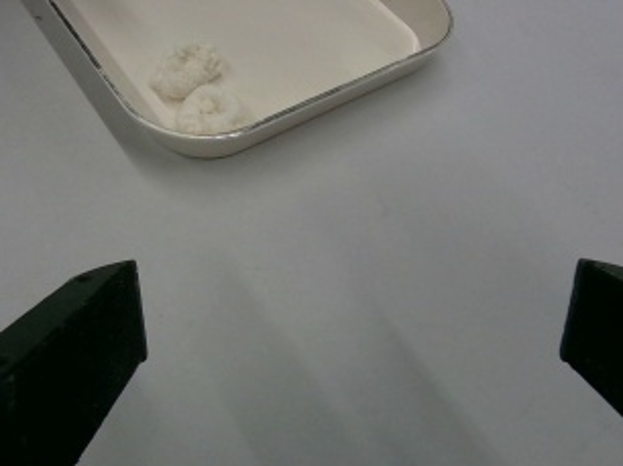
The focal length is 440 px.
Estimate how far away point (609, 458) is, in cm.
13.0
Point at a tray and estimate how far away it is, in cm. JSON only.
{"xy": [312, 51], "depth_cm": 19.4}
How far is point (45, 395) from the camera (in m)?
0.061
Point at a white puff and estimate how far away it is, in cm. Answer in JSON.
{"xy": [190, 66], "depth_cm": 16.5}
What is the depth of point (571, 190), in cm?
18.1
